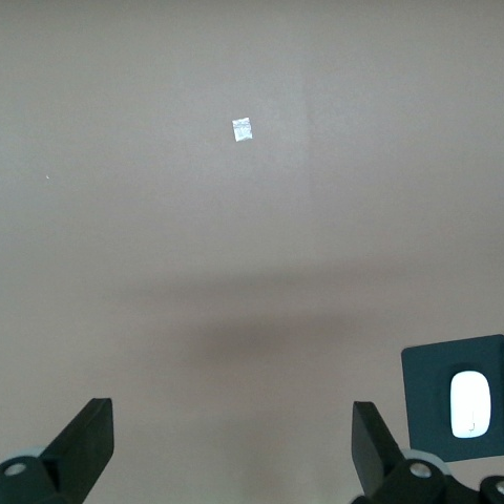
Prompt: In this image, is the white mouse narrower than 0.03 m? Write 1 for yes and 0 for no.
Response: 0

